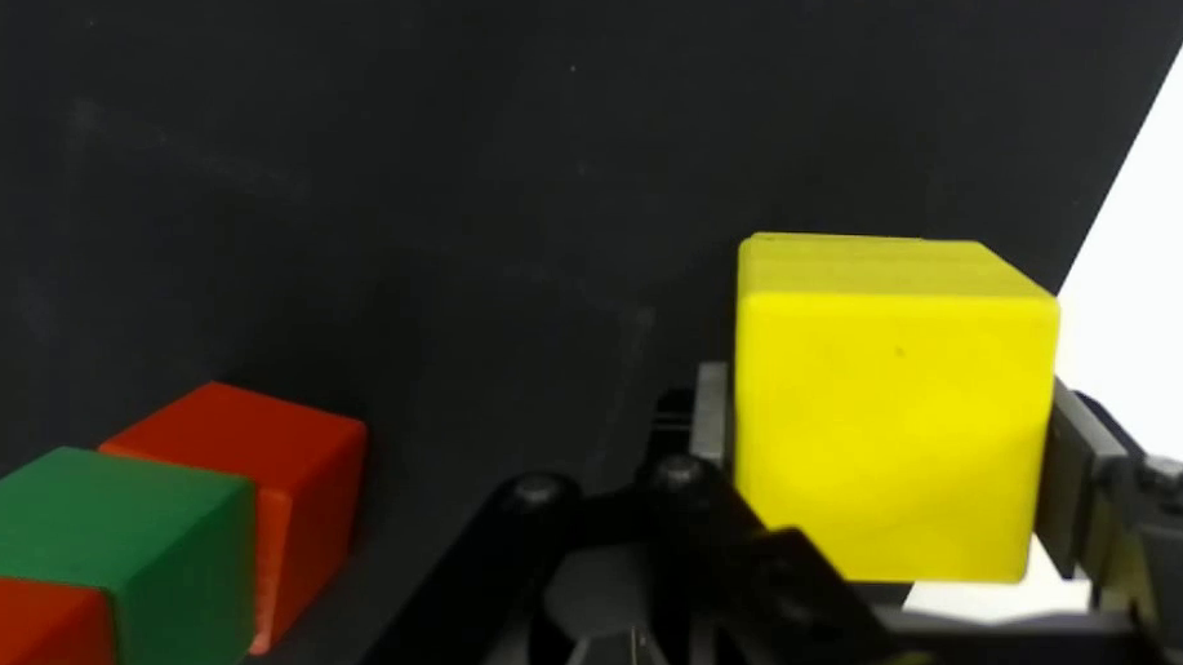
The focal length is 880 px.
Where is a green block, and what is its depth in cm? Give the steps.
Location: (133, 528)
Opposite edges: (10, 475), (235, 663)
Apparent size = √((235 − 10)² + (663 − 475)²) = 293 px
Physical size ≈ 6.7 cm
Depth = focal length × physical size ÷ apparent size = 880 × 6.7 ÷ 293 = 20.1 cm
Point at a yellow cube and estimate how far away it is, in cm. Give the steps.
Location: (895, 328)
Opposite edges: (734, 402), (1048, 417)
Apparent size = √((1048 − 734)² + (417 − 402)²) = 314 px
Physical size ≈ 5.2 cm
Depth = focal length × physical size ÷ apparent size = 880 × 5.2 ÷ 314 = 14.6 cm
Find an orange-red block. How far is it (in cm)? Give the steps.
Location: (236, 431)
Opposite edges: (196, 389), (333, 573)
Apparent size = √((333 − 196)² + (573 − 389)²) = 229 px
Physical size ≈ 6.7 cm
Depth = focal length × physical size ÷ apparent size = 880 × 6.7 ÷ 229 = 25.7 cm
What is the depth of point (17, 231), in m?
0.260
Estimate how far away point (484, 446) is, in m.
0.269
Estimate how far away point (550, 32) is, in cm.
23.8
